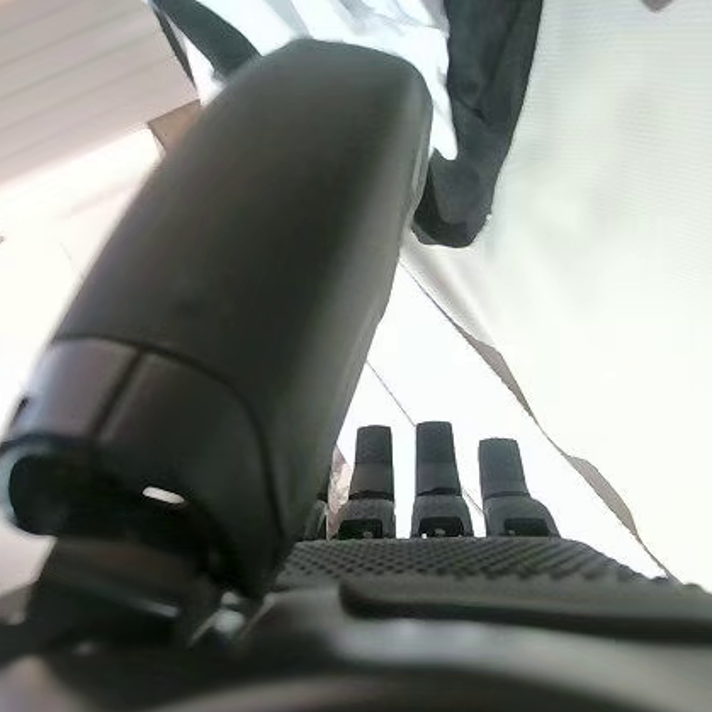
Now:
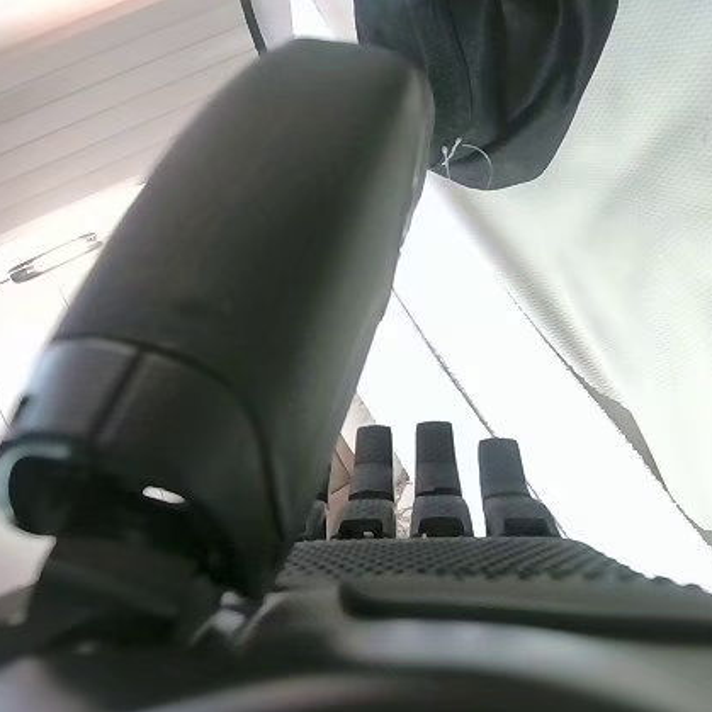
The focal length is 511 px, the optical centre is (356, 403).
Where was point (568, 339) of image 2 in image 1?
[446, 295]
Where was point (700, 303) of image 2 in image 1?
[537, 247]
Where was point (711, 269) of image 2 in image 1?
[540, 215]
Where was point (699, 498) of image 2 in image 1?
[561, 428]
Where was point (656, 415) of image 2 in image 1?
[520, 357]
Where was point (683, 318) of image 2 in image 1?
[527, 263]
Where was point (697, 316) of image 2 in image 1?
[537, 260]
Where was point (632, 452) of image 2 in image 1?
[508, 395]
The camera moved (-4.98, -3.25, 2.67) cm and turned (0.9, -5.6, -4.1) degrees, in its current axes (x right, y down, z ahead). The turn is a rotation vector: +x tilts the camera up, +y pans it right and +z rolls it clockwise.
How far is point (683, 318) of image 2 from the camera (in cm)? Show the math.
Match in image 1: (527, 263)
Lens distortion: small
Corrected for the turn = (527, 263) rotated by (-0.9, 5.6, 4.1) degrees = (594, 281)
Parallax in x = 594 - 683 = -89 px
Pixels from centre = 594 - 356 = 238 px
Depth = (focal length * move right - pixels from centre * move ahead) / parallax = (511 * (-4.98) - 238 * 2.67) / (-89) = (-2544.78 - 635.46) / (-89) = -3180.24 / (-89) = 35.7 cm
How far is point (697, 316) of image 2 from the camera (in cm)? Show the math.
Match in image 1: (537, 260)
Lens distortion: small
Corrected for the turn = (537, 260) rotated by (-0.9, 5.6, 4.1) degrees = (605, 278)
Parallax in x = 605 - 697 = -92 px
Pixels from centre = 605 - 356 = 249 px
Depth = (focal length * move right - pixels from centre * move ahead) / parallax = (511 * (-4.98) - 249 * 2.67) / (-92) = (-2544.78 - 664.83) / (-92) = -3209.61 / (-92) = 34.9 cm
